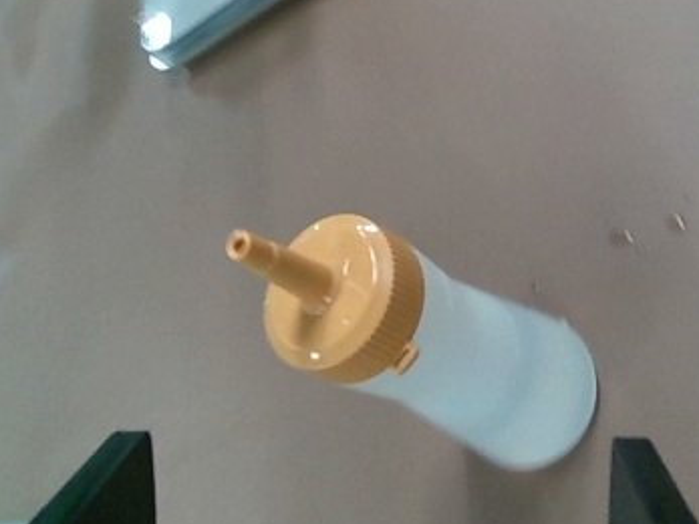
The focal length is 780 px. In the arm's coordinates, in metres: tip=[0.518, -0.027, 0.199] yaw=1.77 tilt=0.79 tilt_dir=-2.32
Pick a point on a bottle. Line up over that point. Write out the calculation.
Bottle: at (456, 357)
Going straight down, the gripper lands at: (669, 515)
Offset right in the picture ~ -0.034 m
Offset up in the picture ~ 0.046 m
Picture right, in the arm's axes = (cos(yaw), sin(yaw)) = (cos(1.77), sin(1.77)) = (-0.198, 0.980)
Picture up, in the arm's axes = (-sin(yaw), cos(yaw)) = (-0.980, -0.198)
Move = offset right * picture right + offset up * picture up = -0.034 * (-0.198, 0.980) + 0.046 * (-0.980, -0.198) = (-0.038, -0.042) m
Goal = tip + move = (0.518, -0.027) + (-0.038, -0.042) = (0.480, -0.069) m
Distance to move = sqrt((-0.038)**2 + (-0.042)**2) = 0.057 m
Lined up to begin with (within 0.02 m)? 0.057 >= 0.02, so no
